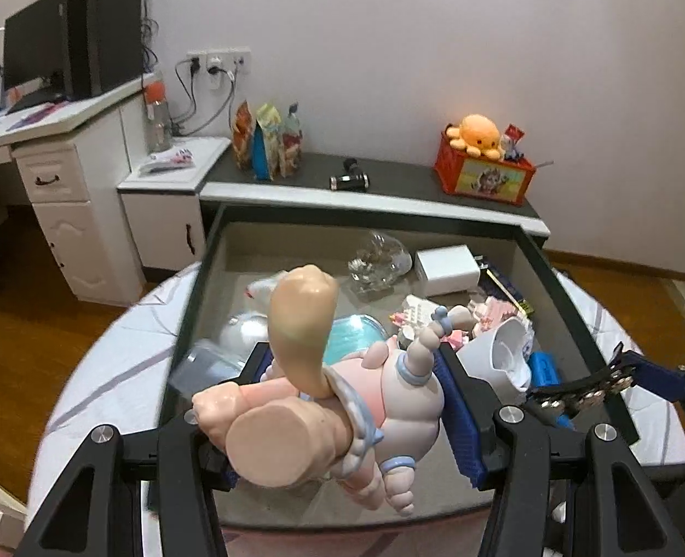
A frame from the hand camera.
1. Tell me if point <323, 189> is nearer to the camera than 1.9m. Answer yes or no.
yes
2. So how far away from us is point <444, 414> in this picture in meters?
0.094m
3. How far is point <182, 184> from me, looking through this camera in meters?
0.918m
4. Let me know the depth of point <166, 51>. Use meters.
0.922m
5. Judge whether point <321, 7> lies more than 0.4m away from the camera. Answer yes or no.
yes
6. What's the camera's distance to point <359, 246> in meters?
0.298m
7. Find the real distance, not the image one, between point <323, 189> and point <166, 51>. Use meters.
0.833m
